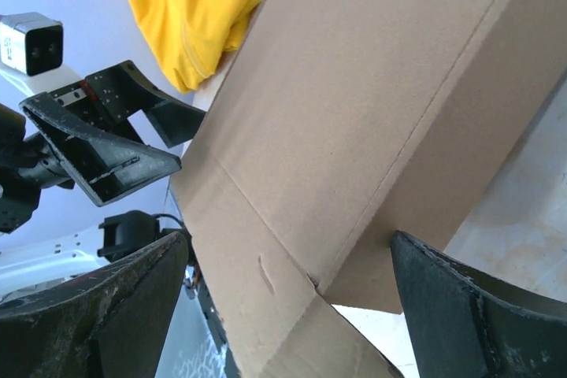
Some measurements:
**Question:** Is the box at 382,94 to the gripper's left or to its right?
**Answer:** Right.

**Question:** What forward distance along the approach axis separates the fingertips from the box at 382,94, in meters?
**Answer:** Approximately 0.054 meters.

